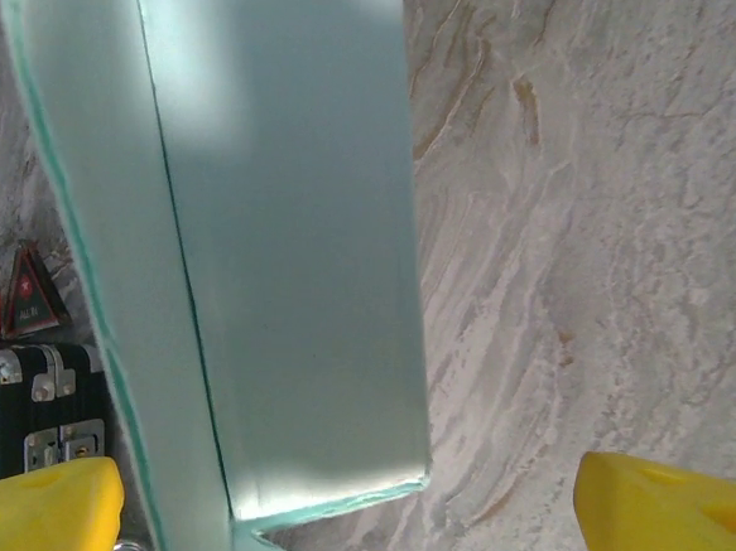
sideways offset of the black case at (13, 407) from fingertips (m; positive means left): 0.155
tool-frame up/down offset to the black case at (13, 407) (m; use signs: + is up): -0.074
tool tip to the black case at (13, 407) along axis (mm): 115
